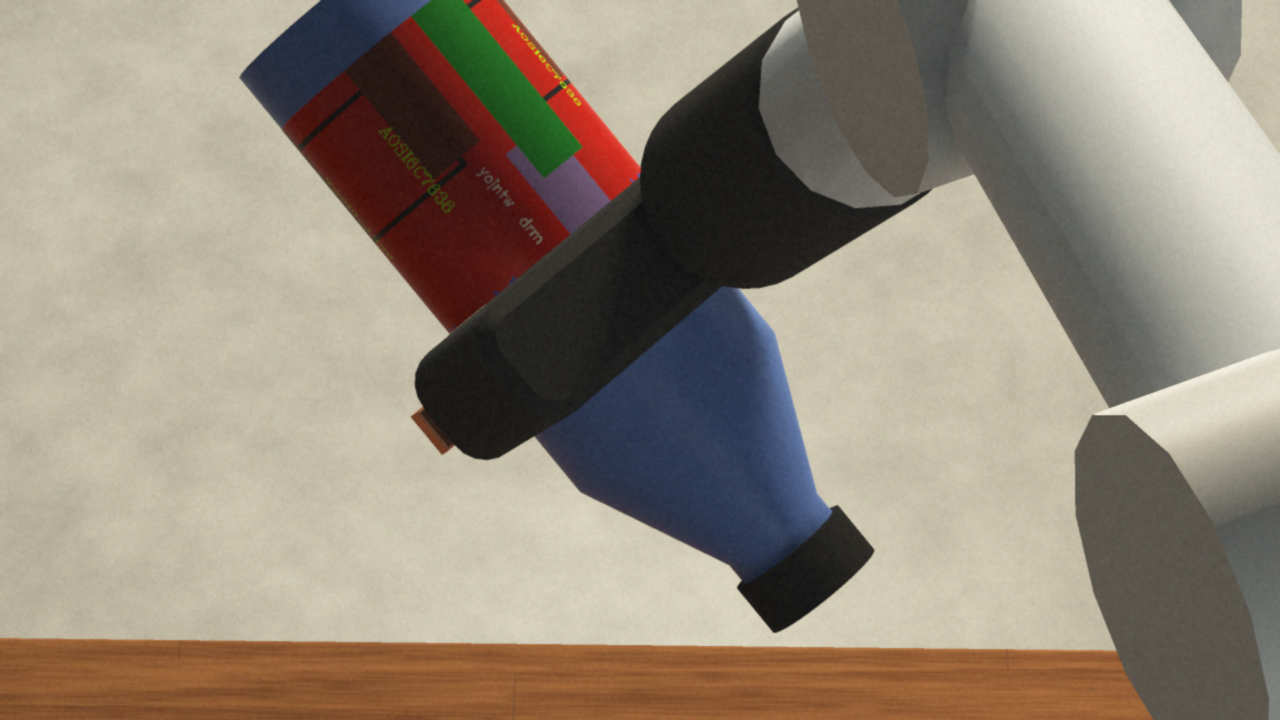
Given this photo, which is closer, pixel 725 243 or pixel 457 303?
pixel 725 243

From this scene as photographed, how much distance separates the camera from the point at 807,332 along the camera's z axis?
2.280 meters

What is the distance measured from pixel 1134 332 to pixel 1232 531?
0.062m

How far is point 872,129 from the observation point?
63.4 centimetres

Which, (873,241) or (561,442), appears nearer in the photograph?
(561,442)

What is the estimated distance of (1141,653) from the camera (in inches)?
20.14

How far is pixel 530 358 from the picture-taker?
0.746 meters

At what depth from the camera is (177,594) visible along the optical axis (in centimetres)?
216.5

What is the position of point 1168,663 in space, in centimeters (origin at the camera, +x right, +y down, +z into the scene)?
(7.0, 4.0, 50.3)

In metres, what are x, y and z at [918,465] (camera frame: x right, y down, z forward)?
(0.162, 0.061, 2.221)

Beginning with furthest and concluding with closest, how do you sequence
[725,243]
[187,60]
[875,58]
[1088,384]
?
[187,60] > [1088,384] > [725,243] > [875,58]

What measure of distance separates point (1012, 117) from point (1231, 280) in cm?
6.9

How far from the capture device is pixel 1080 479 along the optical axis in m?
0.512

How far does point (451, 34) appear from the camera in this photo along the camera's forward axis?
83.7 cm

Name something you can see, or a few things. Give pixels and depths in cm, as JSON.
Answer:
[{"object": "bottle", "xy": [493, 199], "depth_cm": 83.5}]

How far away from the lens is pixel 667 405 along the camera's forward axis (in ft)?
2.750

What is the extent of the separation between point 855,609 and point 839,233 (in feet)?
4.785

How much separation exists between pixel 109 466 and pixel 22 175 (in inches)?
9.19
